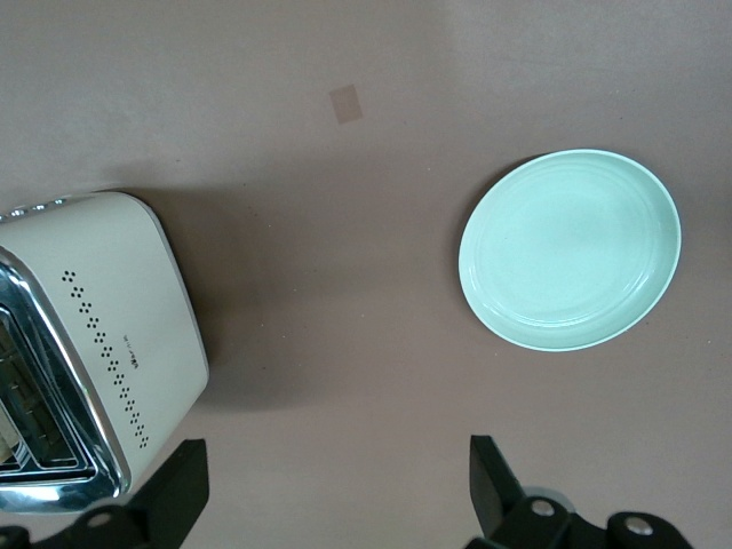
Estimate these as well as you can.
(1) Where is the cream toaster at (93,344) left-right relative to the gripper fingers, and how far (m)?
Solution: The arm's lateral step to align the jaws with the cream toaster at (93,344) is 0.203 m left.
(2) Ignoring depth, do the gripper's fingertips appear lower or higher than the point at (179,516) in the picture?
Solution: In the picture, the gripper's fingertips appear higher than the point at (179,516).
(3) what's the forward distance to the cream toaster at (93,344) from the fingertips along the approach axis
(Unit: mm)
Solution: For the fingertips to be even with the cream toaster at (93,344), the arm must advance 175 mm.
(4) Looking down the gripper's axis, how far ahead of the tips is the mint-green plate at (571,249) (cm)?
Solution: To be level with the mint-green plate at (571,249), the gripper must still advance 26.7 cm.
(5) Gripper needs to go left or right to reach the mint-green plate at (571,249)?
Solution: The side of the gripper that the mint-green plate at (571,249) is on is the right.
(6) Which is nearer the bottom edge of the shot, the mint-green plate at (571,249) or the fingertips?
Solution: The fingertips are nearer the bottom of the shot than the mint-green plate at (571,249).
